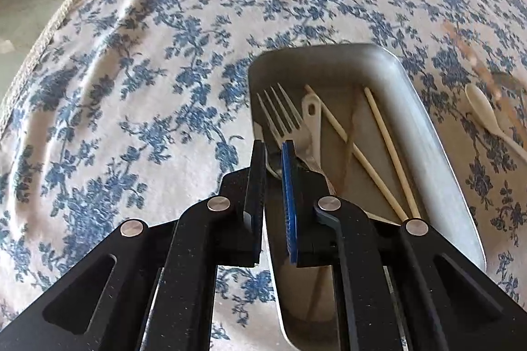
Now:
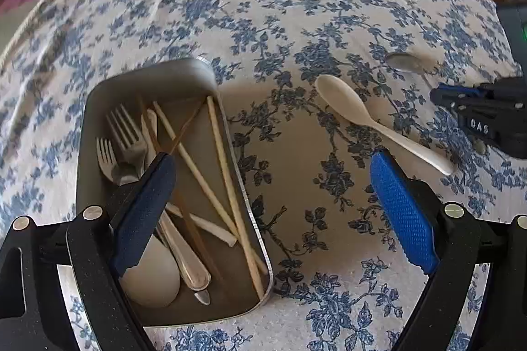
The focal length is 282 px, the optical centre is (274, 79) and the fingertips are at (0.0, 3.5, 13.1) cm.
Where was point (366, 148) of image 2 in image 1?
[497, 155]
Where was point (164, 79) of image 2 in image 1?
[328, 62]
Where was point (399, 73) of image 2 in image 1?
[509, 91]
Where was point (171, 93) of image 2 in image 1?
[327, 78]
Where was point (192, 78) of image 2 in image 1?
[361, 66]
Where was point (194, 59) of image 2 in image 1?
[373, 47]
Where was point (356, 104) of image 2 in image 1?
[492, 115]
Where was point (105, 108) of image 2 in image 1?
[257, 84]
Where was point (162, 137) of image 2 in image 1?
[325, 128]
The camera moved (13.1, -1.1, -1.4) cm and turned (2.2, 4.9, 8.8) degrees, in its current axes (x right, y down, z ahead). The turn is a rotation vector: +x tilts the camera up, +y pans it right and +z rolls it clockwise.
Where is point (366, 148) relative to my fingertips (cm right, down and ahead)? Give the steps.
Match in image 1: (497, 155)
Lens distortion: too large to triangulate
Estimated depth: about 23.6 cm
Right of the camera: about 8.2 cm
Down from the camera: about 6.1 cm
Offset = (right, down, depth) - fingertips = (8.2, 6.1, 23.6) - (0.0, 3.5, 13.1) = (8.2, 2.6, 10.5) cm
Between the fingers? no
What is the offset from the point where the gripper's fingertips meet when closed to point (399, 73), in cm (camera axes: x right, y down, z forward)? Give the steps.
Match in image 1: (509, 91)
Lens distortion: too large to triangulate
Estimated depth: about 30.0 cm
Right of the camera: about 14.3 cm
Down from the camera: about -0.7 cm
Offset = (right, down, depth) - fingertips = (14.3, -0.7, 30.0) - (0.0, 3.5, 13.1) = (14.3, -4.2, 16.9) cm
Between the fingers? no
